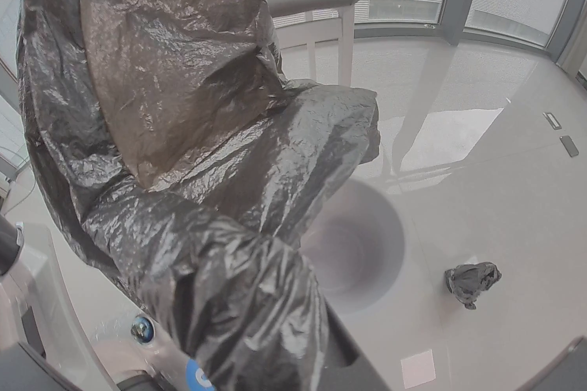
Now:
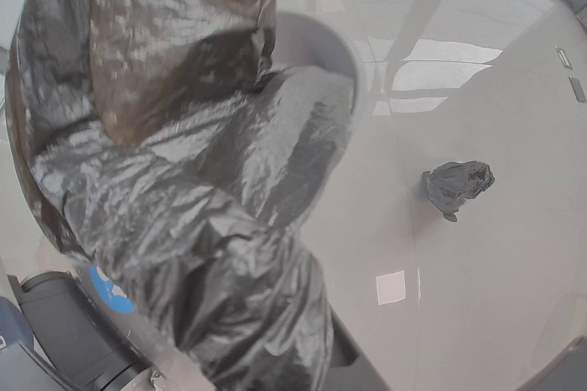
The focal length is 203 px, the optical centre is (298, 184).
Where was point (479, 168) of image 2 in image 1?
[489, 270]
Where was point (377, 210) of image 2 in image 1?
[410, 307]
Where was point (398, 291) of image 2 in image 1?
[427, 372]
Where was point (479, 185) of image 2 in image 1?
[490, 281]
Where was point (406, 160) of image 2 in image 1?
[430, 263]
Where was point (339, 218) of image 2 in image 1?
[379, 317]
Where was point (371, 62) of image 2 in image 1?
[395, 180]
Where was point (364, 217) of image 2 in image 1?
[399, 314]
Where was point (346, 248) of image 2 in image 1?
[385, 342]
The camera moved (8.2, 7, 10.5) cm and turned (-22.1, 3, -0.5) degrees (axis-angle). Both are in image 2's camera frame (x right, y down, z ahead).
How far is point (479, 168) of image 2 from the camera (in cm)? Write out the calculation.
Same point in image 1: (489, 270)
Lens distortion: too large to triangulate
Depth by eye ≈ 23.5 cm
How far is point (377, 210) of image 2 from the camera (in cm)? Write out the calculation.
Same point in image 1: (410, 307)
Lens distortion: too large to triangulate
Depth by eye ≈ 40.3 cm
